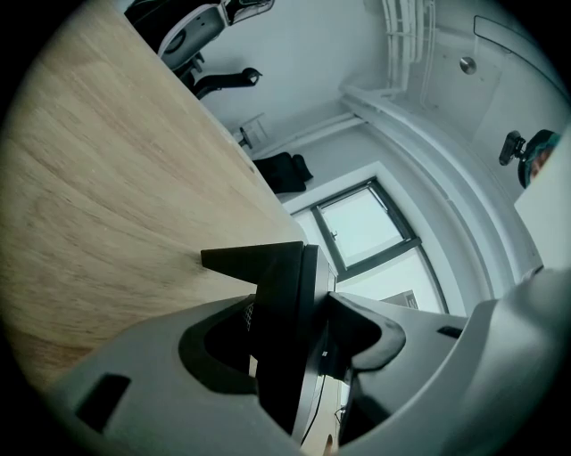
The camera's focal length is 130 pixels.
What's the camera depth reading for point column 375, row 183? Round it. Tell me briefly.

Roughly 5 feet from the viewpoint.

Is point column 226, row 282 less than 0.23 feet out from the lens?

No

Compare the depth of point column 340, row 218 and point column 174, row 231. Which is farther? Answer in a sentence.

My answer is point column 340, row 218.

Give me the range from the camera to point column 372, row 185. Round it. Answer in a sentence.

It's roughly 5 feet from the lens.

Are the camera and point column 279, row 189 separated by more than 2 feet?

Yes

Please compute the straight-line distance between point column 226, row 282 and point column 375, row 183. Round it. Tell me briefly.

Just about 6 feet.

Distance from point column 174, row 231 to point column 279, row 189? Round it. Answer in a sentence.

They're about 4 feet apart.

